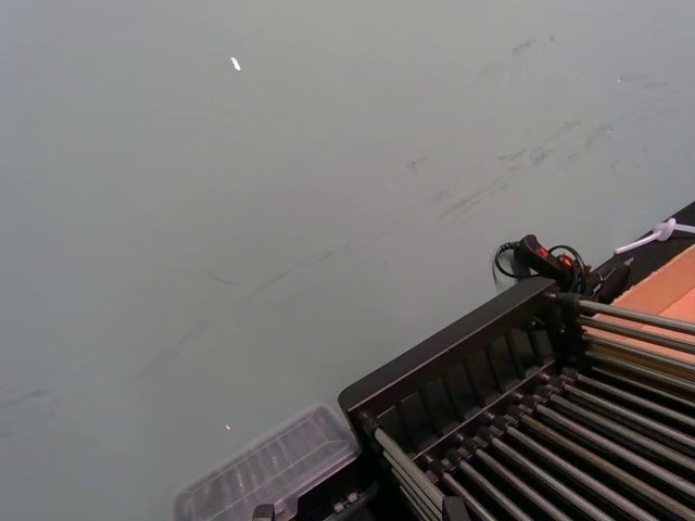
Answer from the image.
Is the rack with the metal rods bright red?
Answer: No, its frame is black.
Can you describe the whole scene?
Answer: A plain, pale grey-green surface with dark scuffs and a few small white specks fills most of the view. At the lower right is a black frame holding rows of metal rods, with a clear plastic case to its left. Behind the frame are a black cabled object with red parts, a white tie-like strip and part of something orange-brown.
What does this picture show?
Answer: A black rack with metal rods, a clear plastic case and some black cables sit along the edge of a scuffed, pale grey-green surface.
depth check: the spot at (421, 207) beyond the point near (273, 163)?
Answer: Yes.
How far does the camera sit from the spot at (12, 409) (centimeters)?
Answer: 35.4
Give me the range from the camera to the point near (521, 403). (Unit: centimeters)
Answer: 38.1
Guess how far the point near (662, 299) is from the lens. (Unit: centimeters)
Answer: 44.1
